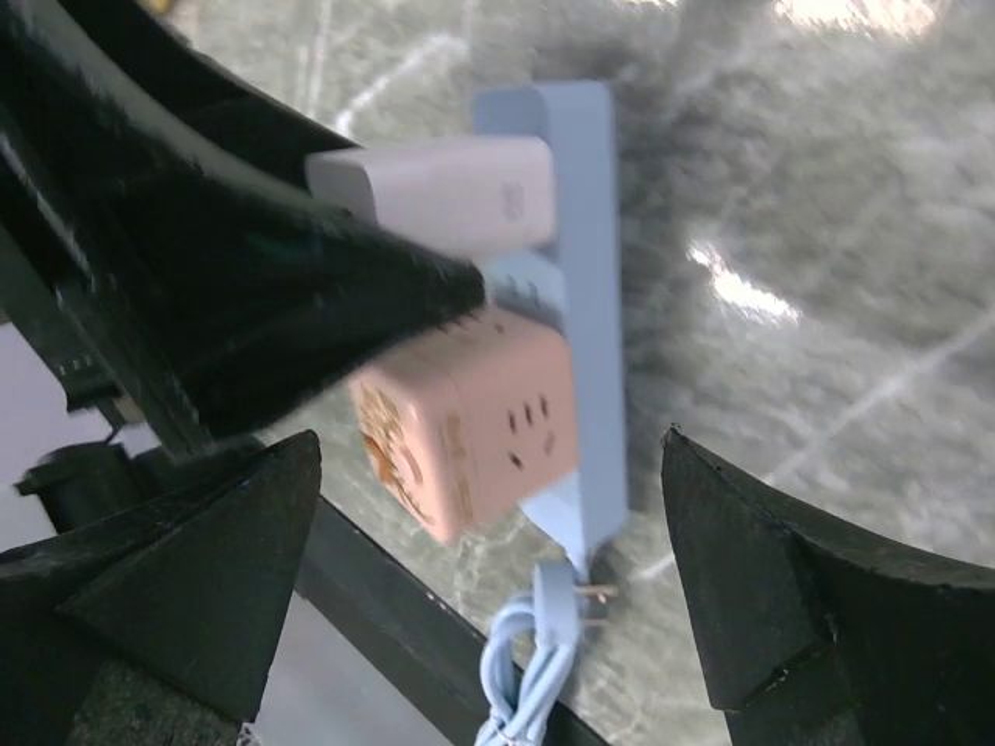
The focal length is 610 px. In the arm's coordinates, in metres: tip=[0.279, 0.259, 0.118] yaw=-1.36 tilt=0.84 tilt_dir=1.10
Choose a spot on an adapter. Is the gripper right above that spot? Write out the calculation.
Adapter: pixel (468, 423)
Spot straight below the gripper: (686, 337)
Error right in the image ≈ -0.022 m
Error up in the image ≈ -0.007 m
Image right, in the arm's axes = (cos(yaw), sin(yaw)) = (cos(-1.36), sin(-1.36)) = (0.209, -0.978)
Image up, in the arm's axes = (-sin(yaw), cos(yaw)) = (0.978, 0.209)
Move = error right × image right + error up × image up = -0.022 × (0.209, -0.978) + (-0.007) × (0.978, 0.209) = (-0.011, 0.020) m
New position = tip + move = (0.279, 0.259) + (-0.011, 0.020) = (0.268, 0.279) m
Distance to move = √((-0.011)² + 0.020²) = 0.023 m
Lined up (within 0.02 m)? 0.023 ≥ 0.02, so no
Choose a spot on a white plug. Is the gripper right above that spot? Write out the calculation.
White plug: pixel (471, 198)
Spot straight below the gripper: (686, 337)
Error right in the image ≈ -0.027 m
Error up in the image ≈ 0.055 m
Image right, in the arm's axes = (cos(yaw), sin(yaw)) = (cos(-1.36), sin(-1.36)) = (0.209, -0.978)
Image up, in the arm's axes = (-sin(yaw), cos(yaw)) = (0.978, 0.209)
Move = error right × image right + error up × image up = -0.027 × (0.209, -0.978) + 0.055 × (0.978, 0.209) = (0.048, 0.038) m
New position = tip + move = (0.279, 0.259) + (0.048, 0.038) = (0.327, 0.297) m
Distance to move = √(0.048² + 0.038²) = 0.061 m
Lined up (within 0.02 m)? 0.061 ≥ 0.02, so no
